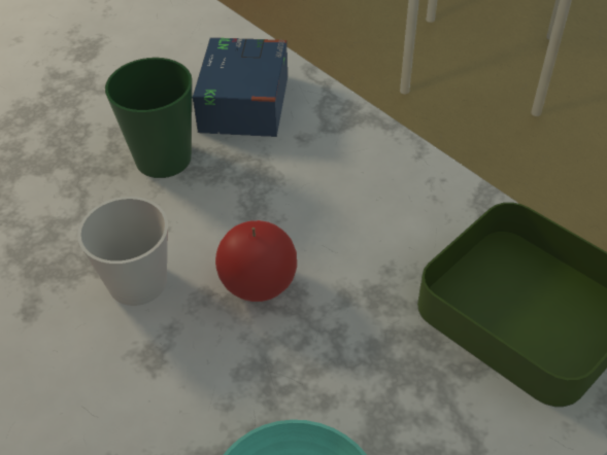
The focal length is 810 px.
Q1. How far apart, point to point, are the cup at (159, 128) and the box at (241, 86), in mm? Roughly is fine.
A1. Straight line: 127 millimetres.

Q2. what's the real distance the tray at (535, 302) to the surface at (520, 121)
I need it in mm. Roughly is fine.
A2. It's about 1663 millimetres.

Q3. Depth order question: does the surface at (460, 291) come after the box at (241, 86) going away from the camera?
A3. no

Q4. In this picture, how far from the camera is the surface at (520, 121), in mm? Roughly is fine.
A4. 2335 millimetres, roughly.

